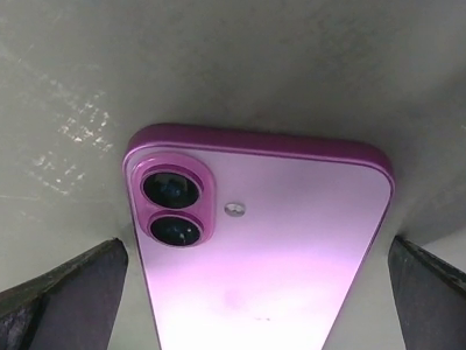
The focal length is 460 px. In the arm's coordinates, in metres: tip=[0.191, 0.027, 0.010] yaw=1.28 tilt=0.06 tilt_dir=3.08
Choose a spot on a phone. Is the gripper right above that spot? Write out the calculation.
Phone: pixel (258, 225)
Spot straight below the gripper: (257, 250)
Offset right in the picture ≈ 0.000 m
Offset up in the picture ≈ 0.018 m
Picture right, in the arm's axes = (cos(yaw), sin(yaw)) = (cos(1.28), sin(1.28)) = (0.287, 0.958)
Picture up, in the arm's axes = (-sin(yaw), cos(yaw)) = (-0.958, 0.287)
Move = offset right * picture right + offset up * picture up = 0.000 * (0.287, 0.958) + 0.018 * (-0.958, 0.287) = (-0.017, 0.005) m
New position = tip + move = (0.191, 0.027) + (-0.017, 0.005) = (0.174, 0.032) m
Length of the move = sqrt((-0.017)^2 + 0.005^2) = 0.018 m
Lined up (within 0.02 m)? 0.018 < 0.02, so yes
